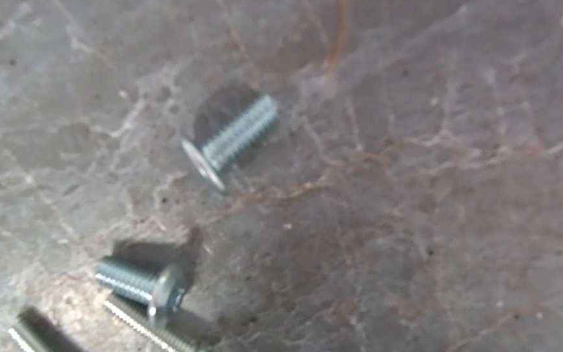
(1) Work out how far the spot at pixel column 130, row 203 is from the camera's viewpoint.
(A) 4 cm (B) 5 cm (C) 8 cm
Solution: (C) 8 cm
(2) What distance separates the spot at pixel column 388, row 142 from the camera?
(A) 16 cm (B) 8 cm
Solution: (B) 8 cm
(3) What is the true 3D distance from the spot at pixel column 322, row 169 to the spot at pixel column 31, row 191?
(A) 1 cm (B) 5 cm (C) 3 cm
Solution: (B) 5 cm
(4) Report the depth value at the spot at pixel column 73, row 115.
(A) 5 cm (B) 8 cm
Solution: (B) 8 cm
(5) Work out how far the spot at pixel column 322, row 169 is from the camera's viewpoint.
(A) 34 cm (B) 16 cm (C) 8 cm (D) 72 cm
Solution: (C) 8 cm
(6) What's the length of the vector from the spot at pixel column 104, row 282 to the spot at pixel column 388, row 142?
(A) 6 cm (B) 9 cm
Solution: (A) 6 cm
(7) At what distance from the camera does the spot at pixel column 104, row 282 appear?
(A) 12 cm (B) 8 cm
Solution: (B) 8 cm
